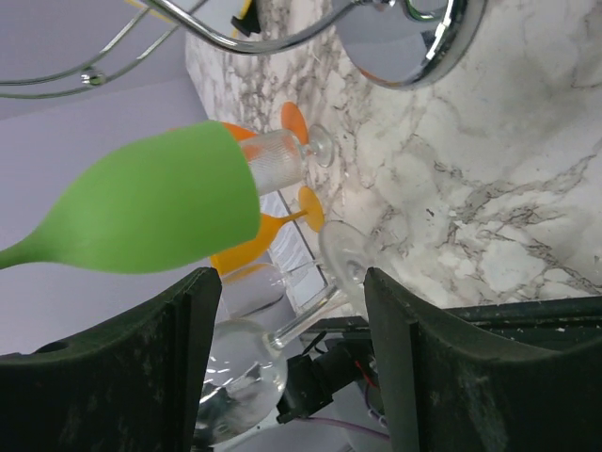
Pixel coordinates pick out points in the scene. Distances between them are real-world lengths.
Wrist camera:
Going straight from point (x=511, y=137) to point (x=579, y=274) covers 0.10m.
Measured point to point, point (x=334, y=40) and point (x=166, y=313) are 0.35m apart.
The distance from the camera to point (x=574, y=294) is 0.24m.
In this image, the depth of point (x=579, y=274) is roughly 0.23m.
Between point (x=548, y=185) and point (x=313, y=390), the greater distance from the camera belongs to point (x=313, y=390).
